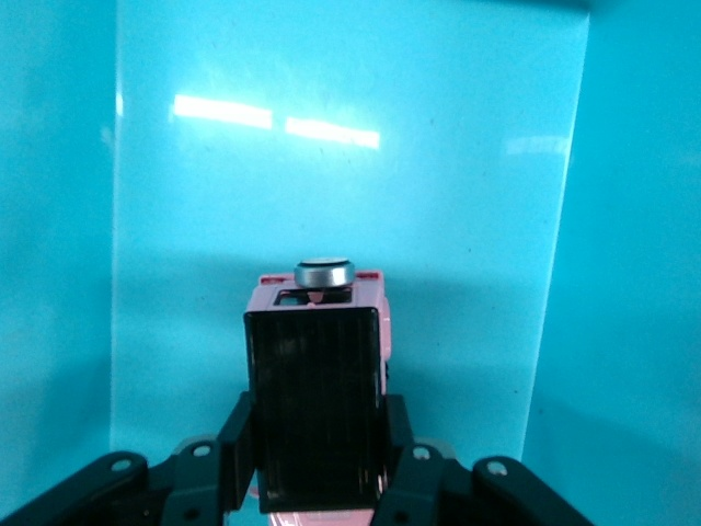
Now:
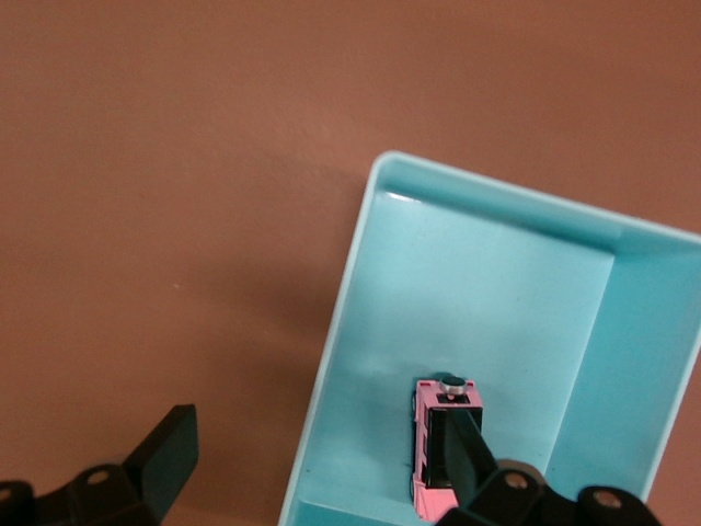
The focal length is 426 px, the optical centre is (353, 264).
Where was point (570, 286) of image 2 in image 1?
[519, 84]
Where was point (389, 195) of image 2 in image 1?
out of view
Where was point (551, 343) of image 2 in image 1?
[503, 194]
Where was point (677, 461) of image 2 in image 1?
out of view
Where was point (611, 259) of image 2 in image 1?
[585, 21]
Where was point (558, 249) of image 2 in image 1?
[486, 16]
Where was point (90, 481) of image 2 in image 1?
on the gripper
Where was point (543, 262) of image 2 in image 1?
[465, 45]
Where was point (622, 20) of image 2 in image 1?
out of view
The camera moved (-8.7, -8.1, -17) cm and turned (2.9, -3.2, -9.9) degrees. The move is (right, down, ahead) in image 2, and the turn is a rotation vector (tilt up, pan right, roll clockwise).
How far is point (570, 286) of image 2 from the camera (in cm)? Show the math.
Same point in image 1: (519, 84)
Lens distortion: small
Corrected for the turn = (519, 84) rotated by (-2.9, 3.2, 9.9) degrees = (571, 138)
Disparity in y = 138 − 286 = -148 px
Pixels from centre = 138 − 264 = -126 px
Depth = (focal length × move down − pixels from centre × move ahead) ÷ disparity = (426 × (-8.1) − (-126) × (-17)) ÷ (-148) = (-3450.6 − 2142) ÷ (-148) = -5592.6 ÷ (-148) = 37.8 cm
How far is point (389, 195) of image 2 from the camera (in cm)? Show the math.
Same point in image 1: out of view, so can't triangulate
Depth by eye ≈ 36.4 cm
